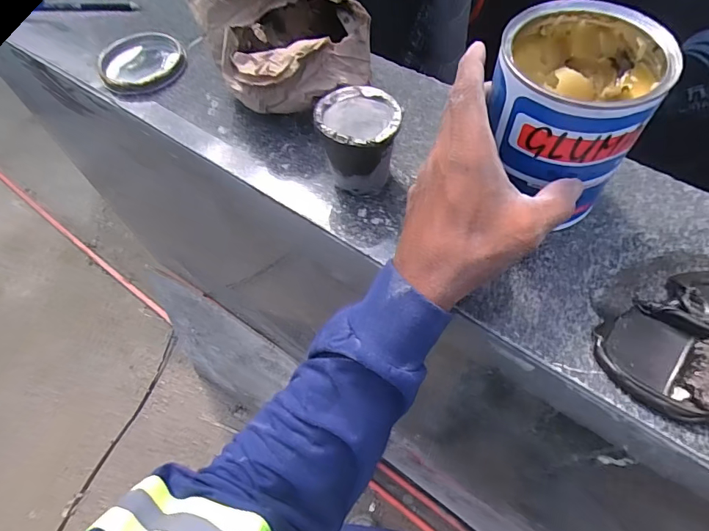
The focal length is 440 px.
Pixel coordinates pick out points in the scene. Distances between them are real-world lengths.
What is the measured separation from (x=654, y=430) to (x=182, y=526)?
0.301 meters

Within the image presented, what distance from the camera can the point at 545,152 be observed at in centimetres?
28.1

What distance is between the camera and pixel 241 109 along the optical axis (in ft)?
1.445

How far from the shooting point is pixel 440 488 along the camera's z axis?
1061mm

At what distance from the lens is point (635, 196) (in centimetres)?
36.2

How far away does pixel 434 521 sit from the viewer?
1.279 meters

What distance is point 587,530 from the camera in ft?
4.034

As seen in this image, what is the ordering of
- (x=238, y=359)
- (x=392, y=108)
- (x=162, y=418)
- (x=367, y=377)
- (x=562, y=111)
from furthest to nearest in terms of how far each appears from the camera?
(x=162, y=418)
(x=238, y=359)
(x=392, y=108)
(x=367, y=377)
(x=562, y=111)

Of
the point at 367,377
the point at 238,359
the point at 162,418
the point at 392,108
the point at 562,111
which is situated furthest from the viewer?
the point at 162,418

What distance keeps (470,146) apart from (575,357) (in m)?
0.158

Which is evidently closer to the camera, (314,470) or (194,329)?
(314,470)

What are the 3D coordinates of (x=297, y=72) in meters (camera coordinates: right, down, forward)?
(-0.047, -0.161, 0.368)

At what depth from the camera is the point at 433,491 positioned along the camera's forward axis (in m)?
1.041

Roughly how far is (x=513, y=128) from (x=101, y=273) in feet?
6.558

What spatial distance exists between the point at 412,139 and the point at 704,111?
59.65 inches

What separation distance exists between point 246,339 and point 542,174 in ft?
2.916

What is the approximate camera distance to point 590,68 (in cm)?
31.9

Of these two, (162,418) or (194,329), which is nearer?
(194,329)

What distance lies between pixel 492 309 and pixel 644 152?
63.39 inches

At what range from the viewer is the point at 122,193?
3.789ft

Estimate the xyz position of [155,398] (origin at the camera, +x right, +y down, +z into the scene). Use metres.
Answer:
(-0.675, 0.453, 1.508)

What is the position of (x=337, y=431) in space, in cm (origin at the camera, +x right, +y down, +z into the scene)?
(-1.2, 11.3, 30.1)

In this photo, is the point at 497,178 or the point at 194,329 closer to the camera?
the point at 497,178
